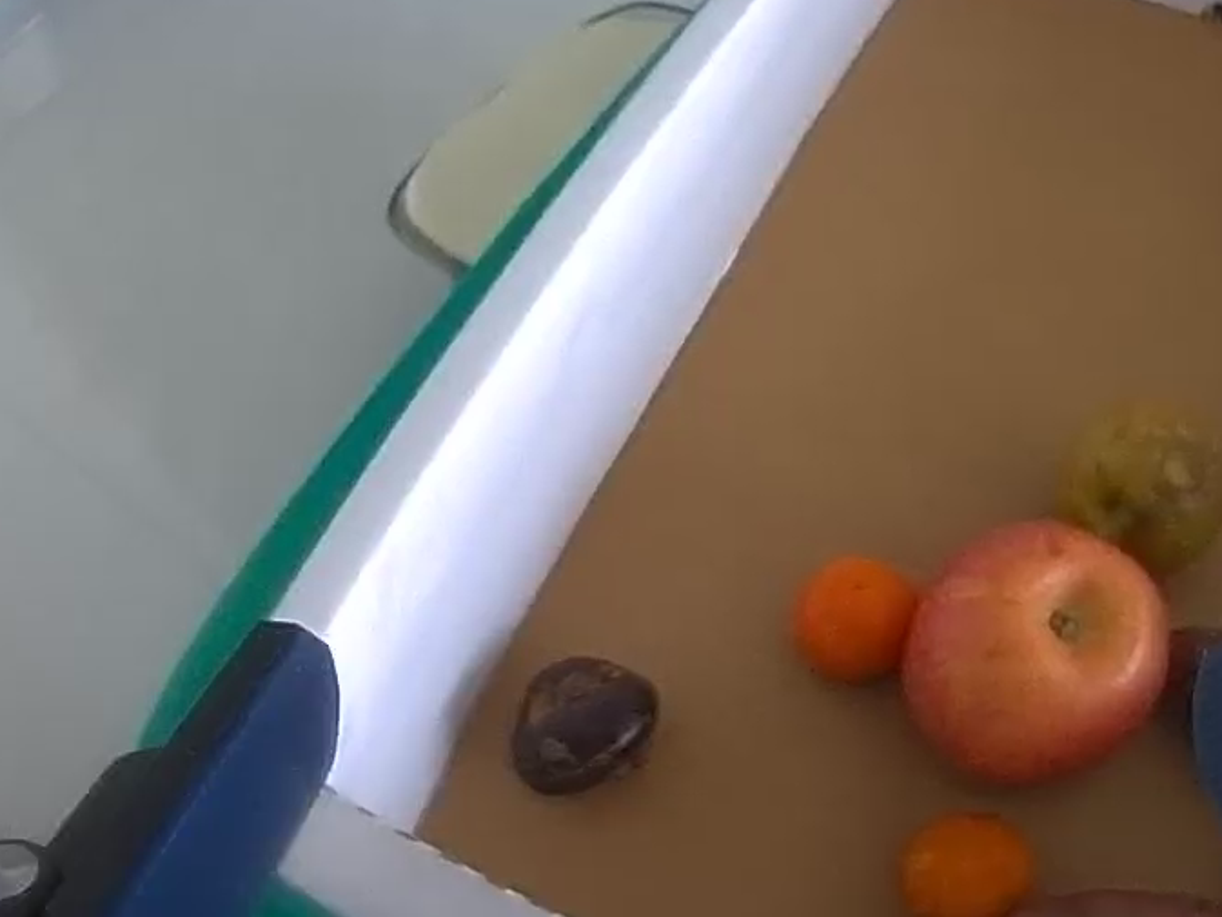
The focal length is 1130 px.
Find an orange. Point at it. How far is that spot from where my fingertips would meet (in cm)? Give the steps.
Where the fingertips would meet: pixel (756, 621), depth: about 13.1 cm
Orange: pixel (852, 618), depth: about 28.1 cm
Ahead = object depth - fingertip depth = 28.1 - 13.1 = 15.0 cm
Right of the fingertips: about 2.4 cm
Down from the fingertips: about 4.0 cm
Total distance = sqrt(ahead^2 + right^2 + down^2) = sqrt(15.0^2 + 2.4^2 + 4.0^2) = 15.7 cm
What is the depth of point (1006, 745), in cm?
24.2
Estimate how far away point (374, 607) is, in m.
0.225
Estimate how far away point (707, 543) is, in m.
0.324
